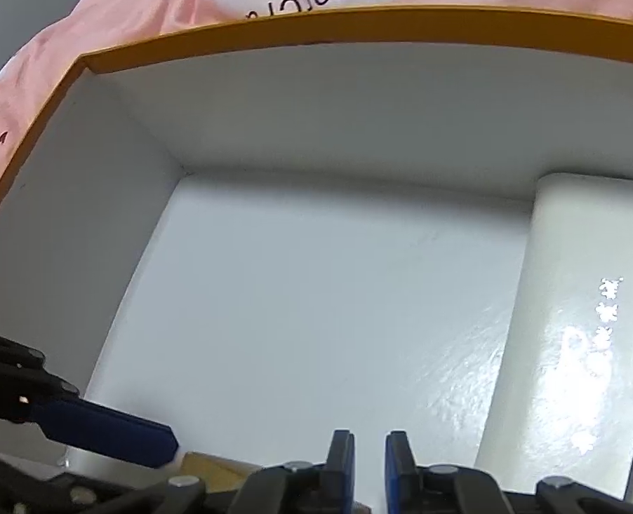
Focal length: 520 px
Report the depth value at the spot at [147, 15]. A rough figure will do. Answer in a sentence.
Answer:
In camera coordinates, the spot at [147, 15] has a depth of 45 cm.
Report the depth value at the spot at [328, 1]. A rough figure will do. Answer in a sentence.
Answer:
In camera coordinates, the spot at [328, 1] has a depth of 33 cm.
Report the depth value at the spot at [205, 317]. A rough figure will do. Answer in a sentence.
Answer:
In camera coordinates, the spot at [205, 317] has a depth of 29 cm.
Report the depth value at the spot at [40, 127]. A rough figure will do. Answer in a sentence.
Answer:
In camera coordinates, the spot at [40, 127] has a depth of 25 cm.
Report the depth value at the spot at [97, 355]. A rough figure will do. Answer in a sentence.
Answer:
In camera coordinates, the spot at [97, 355] has a depth of 31 cm.
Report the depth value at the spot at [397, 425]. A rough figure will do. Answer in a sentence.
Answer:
In camera coordinates, the spot at [397, 425] has a depth of 22 cm.
